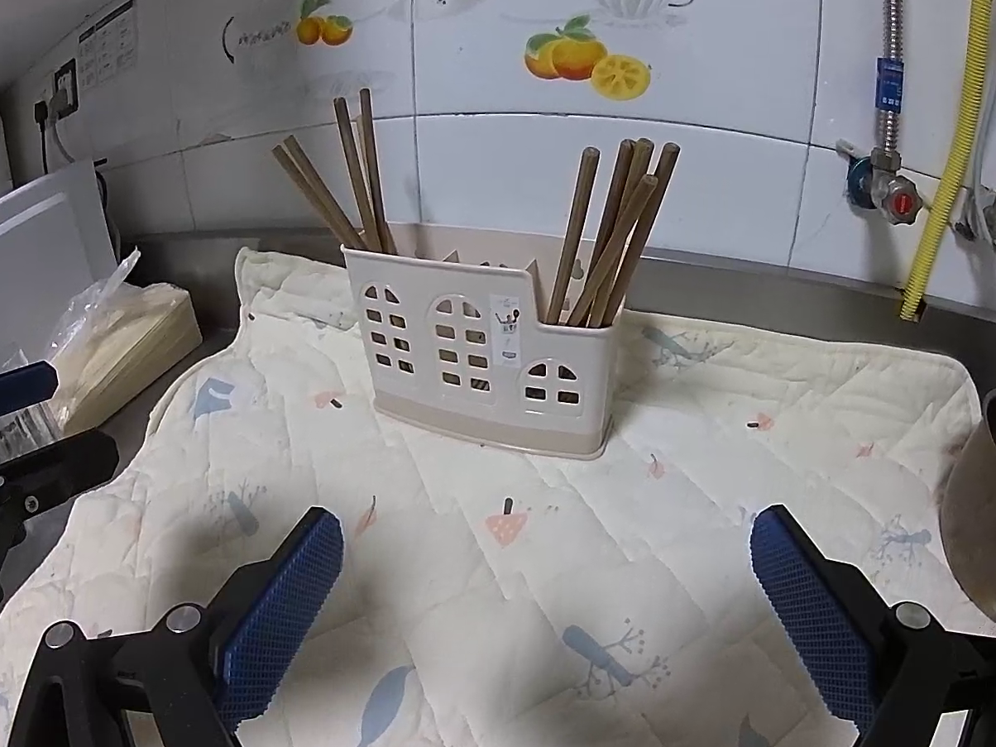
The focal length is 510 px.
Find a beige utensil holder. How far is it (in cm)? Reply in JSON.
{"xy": [463, 361], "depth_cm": 34.2}
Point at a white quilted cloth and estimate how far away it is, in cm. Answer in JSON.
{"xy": [565, 682], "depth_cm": 22.2}
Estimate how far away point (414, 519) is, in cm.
31.3
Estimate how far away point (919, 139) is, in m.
0.300
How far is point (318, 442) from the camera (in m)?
0.370
